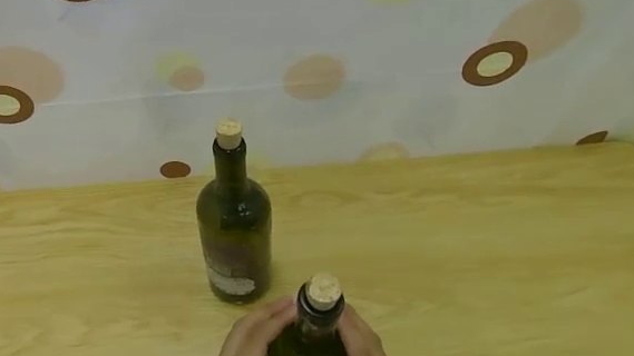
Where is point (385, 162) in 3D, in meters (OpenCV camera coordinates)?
(0.092, -0.025, 0.821)

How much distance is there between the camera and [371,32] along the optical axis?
624 millimetres

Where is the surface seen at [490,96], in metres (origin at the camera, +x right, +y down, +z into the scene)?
(0.210, -0.116, 0.750)

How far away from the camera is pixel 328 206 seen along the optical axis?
0.78 m

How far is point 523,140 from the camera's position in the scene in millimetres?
836

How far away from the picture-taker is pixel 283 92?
67.3 cm

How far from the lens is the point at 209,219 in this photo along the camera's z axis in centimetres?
54.2

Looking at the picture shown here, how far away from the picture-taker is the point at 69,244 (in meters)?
0.69

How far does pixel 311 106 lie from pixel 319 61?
3.13 inches

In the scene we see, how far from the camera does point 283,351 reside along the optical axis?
1.486ft

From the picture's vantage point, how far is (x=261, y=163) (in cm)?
80.3

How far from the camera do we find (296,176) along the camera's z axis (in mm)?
807

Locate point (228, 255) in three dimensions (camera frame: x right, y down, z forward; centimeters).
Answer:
(-9.0, 8.8, 57.2)

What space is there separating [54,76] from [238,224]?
0.939 ft
